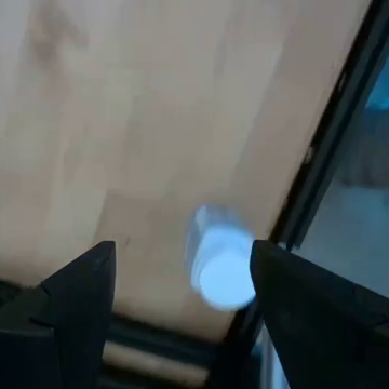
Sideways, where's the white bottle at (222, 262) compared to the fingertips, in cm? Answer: right by 4.2 cm
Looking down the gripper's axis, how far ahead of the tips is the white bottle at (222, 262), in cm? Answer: approx. 11.7 cm
